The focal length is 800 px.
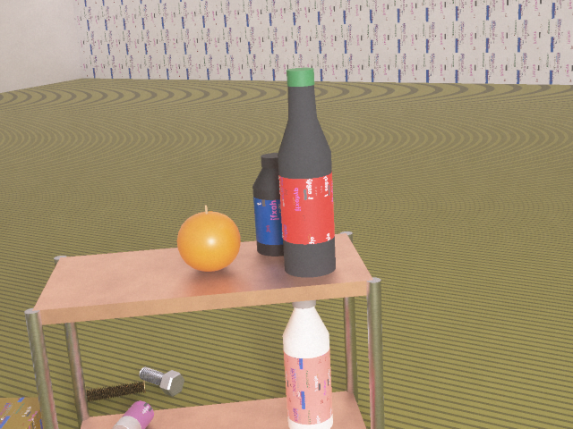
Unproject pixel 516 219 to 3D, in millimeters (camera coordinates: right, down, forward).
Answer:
(546, 12, 1893)

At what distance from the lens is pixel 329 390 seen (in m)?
1.012

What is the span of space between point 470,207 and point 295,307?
1.126m

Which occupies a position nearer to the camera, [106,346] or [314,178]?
[314,178]

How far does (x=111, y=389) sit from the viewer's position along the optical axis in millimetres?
1153

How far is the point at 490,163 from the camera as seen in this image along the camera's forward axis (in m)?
2.460

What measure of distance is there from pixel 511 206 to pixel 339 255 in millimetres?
1149

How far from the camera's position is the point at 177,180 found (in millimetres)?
2478

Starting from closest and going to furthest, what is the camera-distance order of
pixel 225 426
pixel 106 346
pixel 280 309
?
1. pixel 225 426
2. pixel 106 346
3. pixel 280 309

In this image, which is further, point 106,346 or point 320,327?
point 106,346

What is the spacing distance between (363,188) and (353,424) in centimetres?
127.9

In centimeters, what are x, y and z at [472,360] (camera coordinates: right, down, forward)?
(28.4, 22.4, 121.9)

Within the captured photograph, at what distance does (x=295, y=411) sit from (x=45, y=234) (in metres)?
1.176

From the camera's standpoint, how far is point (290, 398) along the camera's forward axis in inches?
39.83

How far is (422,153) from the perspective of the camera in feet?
8.692

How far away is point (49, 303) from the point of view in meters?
0.872

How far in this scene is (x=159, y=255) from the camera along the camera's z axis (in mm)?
1009
